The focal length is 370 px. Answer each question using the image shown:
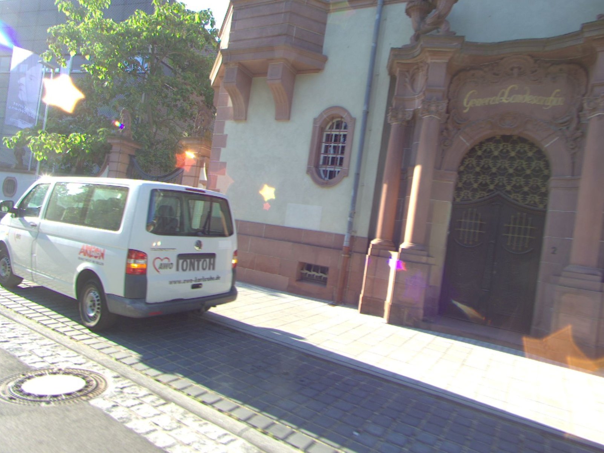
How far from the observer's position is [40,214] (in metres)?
5.86

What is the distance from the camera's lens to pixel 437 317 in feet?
24.7

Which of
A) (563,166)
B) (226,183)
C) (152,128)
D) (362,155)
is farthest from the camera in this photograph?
(152,128)

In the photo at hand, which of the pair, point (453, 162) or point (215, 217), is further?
point (453, 162)

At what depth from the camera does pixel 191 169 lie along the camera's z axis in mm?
12760

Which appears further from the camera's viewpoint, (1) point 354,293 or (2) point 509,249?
(1) point 354,293

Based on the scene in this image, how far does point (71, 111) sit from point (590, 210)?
2310 cm

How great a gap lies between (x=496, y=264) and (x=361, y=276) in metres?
2.69

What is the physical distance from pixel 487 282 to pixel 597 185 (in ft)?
8.14

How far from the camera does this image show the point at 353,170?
8384mm

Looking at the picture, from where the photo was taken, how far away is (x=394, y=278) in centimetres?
696

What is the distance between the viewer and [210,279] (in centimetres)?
526

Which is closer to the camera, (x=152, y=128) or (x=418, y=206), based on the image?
(x=418, y=206)

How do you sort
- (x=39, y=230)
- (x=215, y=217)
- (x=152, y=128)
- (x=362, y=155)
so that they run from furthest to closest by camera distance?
(x=152, y=128) > (x=362, y=155) > (x=39, y=230) > (x=215, y=217)

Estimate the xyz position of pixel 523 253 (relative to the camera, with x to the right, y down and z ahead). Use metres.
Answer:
(4.27, 0.51, 7.00)

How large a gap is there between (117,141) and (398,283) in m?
12.6

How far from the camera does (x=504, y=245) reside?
7217mm

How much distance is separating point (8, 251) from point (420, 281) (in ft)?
23.2

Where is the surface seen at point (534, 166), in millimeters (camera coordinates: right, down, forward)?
(4480, -1111, 7035)

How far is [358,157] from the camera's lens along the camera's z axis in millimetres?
8165

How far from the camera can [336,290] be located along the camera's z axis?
8226 mm

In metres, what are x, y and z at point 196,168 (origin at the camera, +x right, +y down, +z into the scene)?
(-3.52, -1.88, 12.70)

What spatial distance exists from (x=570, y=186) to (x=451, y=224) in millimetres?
2152
